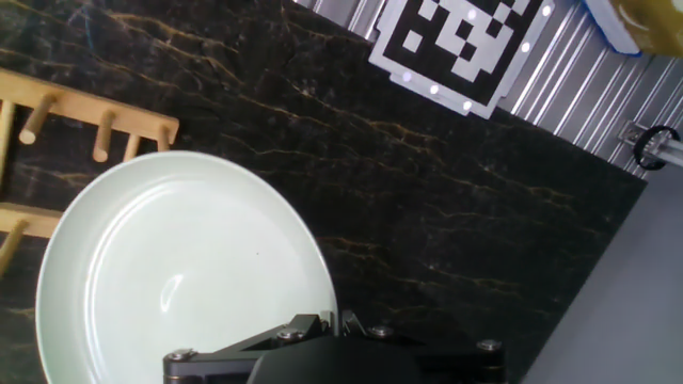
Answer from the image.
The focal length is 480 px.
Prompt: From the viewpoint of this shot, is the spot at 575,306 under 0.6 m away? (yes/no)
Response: no

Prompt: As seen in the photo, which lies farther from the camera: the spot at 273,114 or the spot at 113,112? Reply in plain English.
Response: The spot at 273,114 sits farther back.

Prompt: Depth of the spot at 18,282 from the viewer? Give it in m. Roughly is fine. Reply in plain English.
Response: Maybe 0.45 m.

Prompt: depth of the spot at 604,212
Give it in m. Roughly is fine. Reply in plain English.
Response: 0.72 m.

